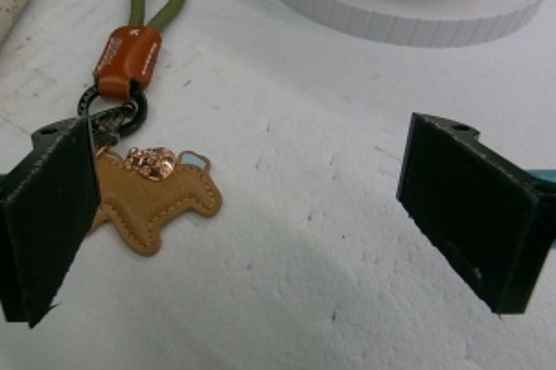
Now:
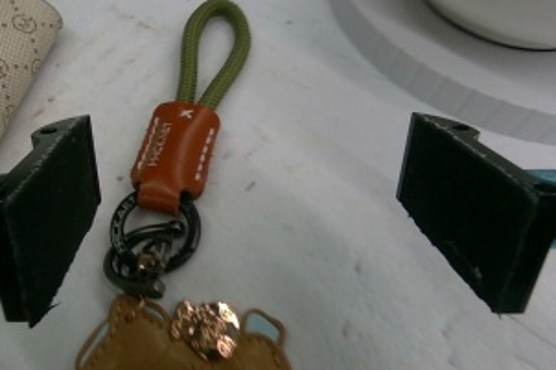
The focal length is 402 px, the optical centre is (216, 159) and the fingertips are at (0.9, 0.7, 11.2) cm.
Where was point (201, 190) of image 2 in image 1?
[147, 82]
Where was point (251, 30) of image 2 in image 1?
out of view
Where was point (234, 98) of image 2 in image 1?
[174, 29]
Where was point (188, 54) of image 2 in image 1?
out of view
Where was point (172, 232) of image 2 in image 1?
[125, 110]
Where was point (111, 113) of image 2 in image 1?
[77, 44]
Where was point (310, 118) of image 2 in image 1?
[234, 39]
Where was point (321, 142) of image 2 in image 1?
[242, 54]
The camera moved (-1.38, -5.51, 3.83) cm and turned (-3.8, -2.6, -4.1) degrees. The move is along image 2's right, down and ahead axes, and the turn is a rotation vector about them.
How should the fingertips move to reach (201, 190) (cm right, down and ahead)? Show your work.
In image 1: (147, 82)
Lens distortion: small
Without the rotation = (147, 82) rotated by (3.8, 2.6, 4.1) degrees = (171, 50)
Disparity in y = 50 − 190 = -140 px
Pixels from centre = 50 − 159 = -109 px
Depth = (focal length × move down − pixels from centre × move ahead) ÷ disparity = (402 × (-5.51) − (-109) × 3.83) ÷ (-140) = (-2215.02 − (-417.47)) ÷ (-140) = -1797.55 ÷ (-140) = 12.8 cm
Right of the camera = (x − centre x) × depth ÷ focal length = (201 − 216) × 12.8 ÷ 402 = -0.5 cm
Down from the camera = (y − centre y) × depth ÷ focal length = (190 − 159) × 12.8 ÷ 402 = 1.0 cm
Offset = (right, down, depth) − fingertips = (-0.5, 1.0, 12.8) − (0.9, 0.7, 11.2) = (-1.4, 0.3, 1.6) cm
Between the fingers? maybe
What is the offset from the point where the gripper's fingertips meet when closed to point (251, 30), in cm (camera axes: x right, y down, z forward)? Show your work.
In image 1: out of view, so can't triangulate
Depth by eye ≈ 18.1 cm
Right of the camera = (x − centre x) × depth ÷ focal length = (251 − 216) × 18.1 ÷ 402 = 1.6 cm
Down from the camera = (y − centre y) × depth ÷ focal length = (30 − 159) × 18.1 ÷ 402 = -5.8 cm
Offset = (right, down, depth) − fingertips = (1.6, -5.8, 18.1) − (0.9, 0.7, 11.2) = (0.7, -6.5, 6.9) cm
Between the fingers? no
